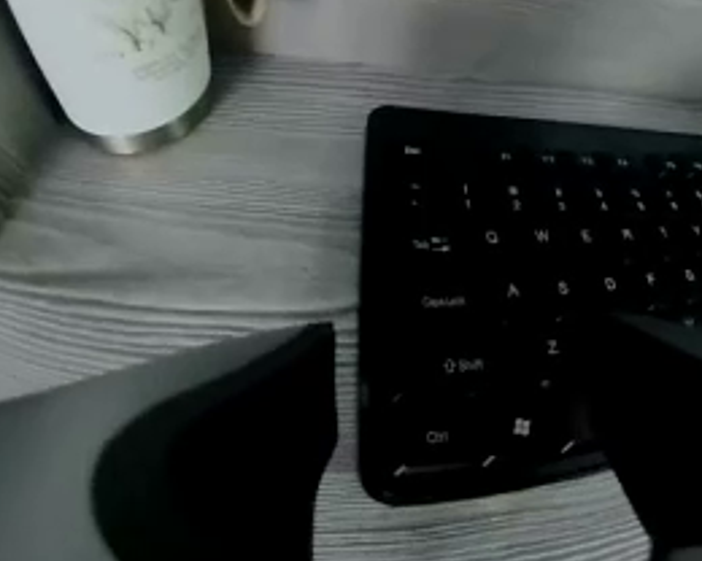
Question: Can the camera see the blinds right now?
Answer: Nope

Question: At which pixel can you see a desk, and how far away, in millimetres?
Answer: (128, 260), 149 millimeters

